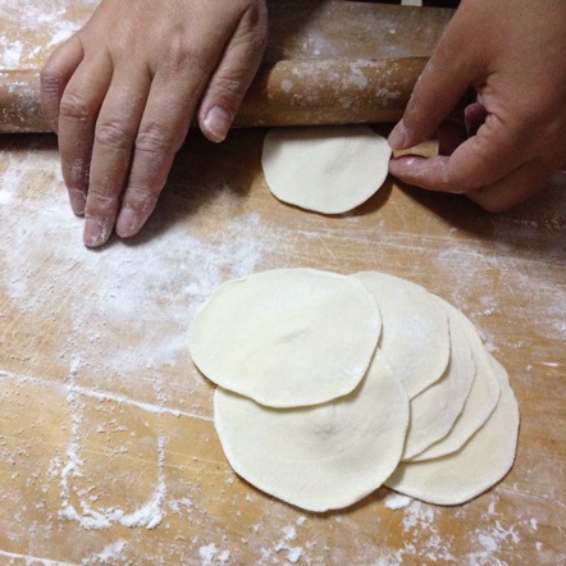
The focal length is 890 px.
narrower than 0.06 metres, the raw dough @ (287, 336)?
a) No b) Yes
a

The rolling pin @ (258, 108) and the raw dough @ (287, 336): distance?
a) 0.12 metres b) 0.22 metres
a

